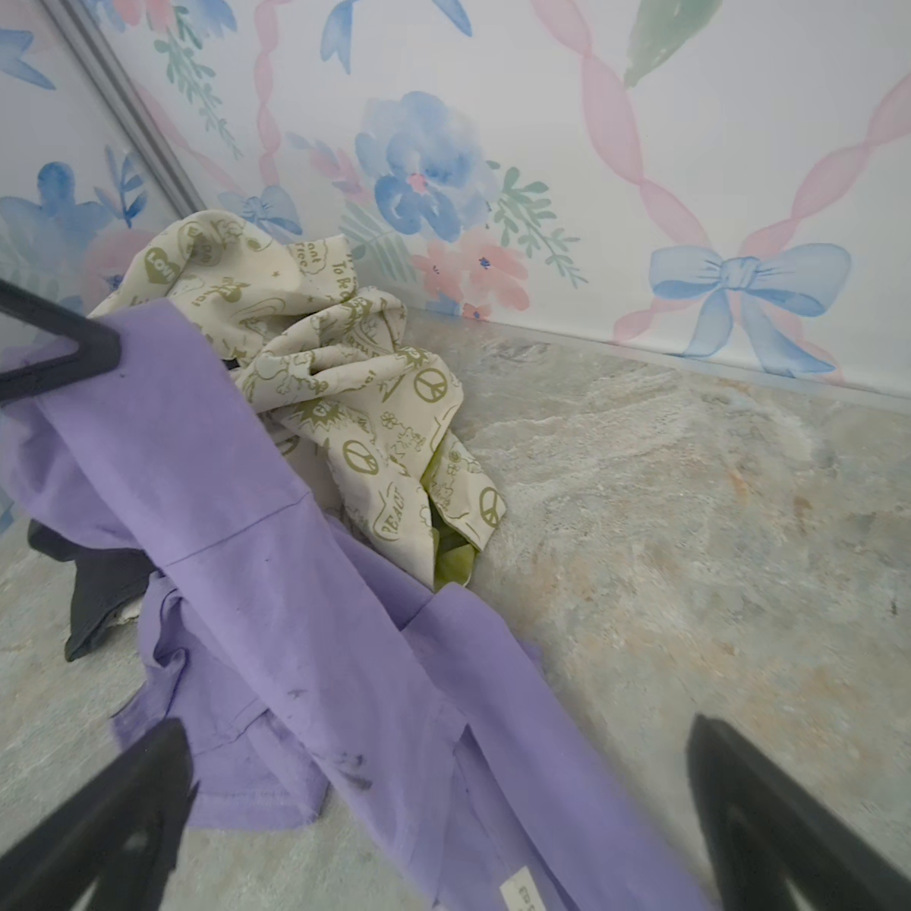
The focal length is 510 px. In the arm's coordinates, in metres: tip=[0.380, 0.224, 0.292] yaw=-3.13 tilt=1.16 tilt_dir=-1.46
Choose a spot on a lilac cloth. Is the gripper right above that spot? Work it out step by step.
Lilac cloth: pixel (427, 719)
Spot straight below the gripper: (541, 844)
Gap right in the picture ≈ -0.049 m
Gap up in the picture ≈ 0.050 m
Picture right, in the arm's axes = (cos(yaw), sin(yaw)) = (cos(-3.13), sin(-3.13)) = (-1.000, -0.012)
Picture up, in the arm's axes = (-sin(yaw), cos(yaw)) = (0.012, -1.000)
Move = gap right × picture right + gap up × picture up = -0.049 × (-1.000, -0.012) + 0.050 × (0.012, -1.000) = (0.050, -0.049) m
Goal = tip + move = (0.380, 0.224) + (0.050, -0.049) = (0.430, 0.175) m
Distance to move = √(0.050² + (-0.049)²) = 0.070 m
Lined up (within 0.02 m)? 0.070 ≥ 0.02, so no
